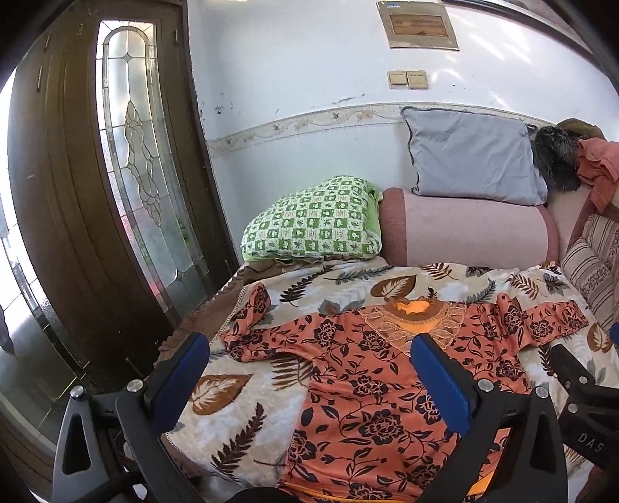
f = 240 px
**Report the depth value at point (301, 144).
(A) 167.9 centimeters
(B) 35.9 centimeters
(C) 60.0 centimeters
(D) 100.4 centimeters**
D

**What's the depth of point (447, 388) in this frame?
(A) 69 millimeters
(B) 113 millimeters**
A

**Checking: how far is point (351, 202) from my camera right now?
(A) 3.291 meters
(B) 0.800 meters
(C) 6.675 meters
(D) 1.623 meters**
B

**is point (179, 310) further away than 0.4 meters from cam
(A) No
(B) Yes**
B

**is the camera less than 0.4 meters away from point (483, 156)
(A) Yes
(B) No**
B

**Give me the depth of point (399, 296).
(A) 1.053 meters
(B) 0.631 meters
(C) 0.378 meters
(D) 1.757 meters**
B

